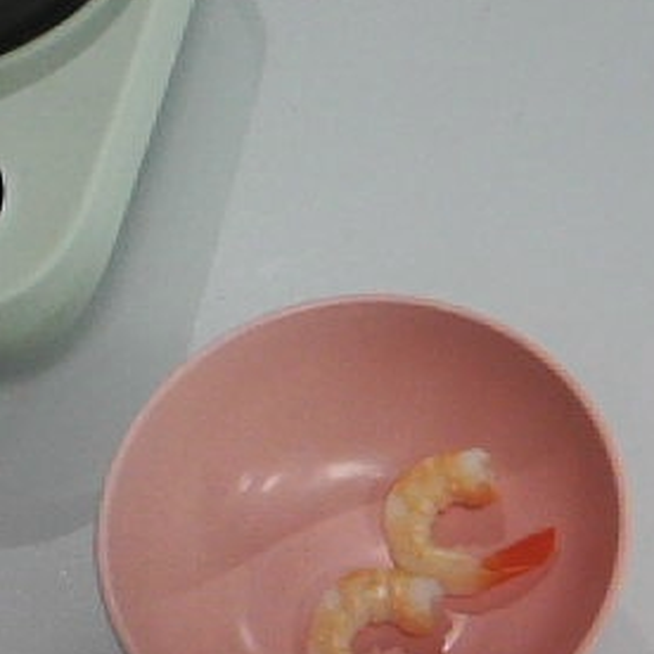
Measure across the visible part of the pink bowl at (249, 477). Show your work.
Real span ≈ 13.3 cm
Edges: (98, 534), (626, 534)
Apparent span = 626 − 98 = 528 px
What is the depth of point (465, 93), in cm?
45.2
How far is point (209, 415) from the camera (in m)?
0.33
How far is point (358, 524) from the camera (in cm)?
34.9
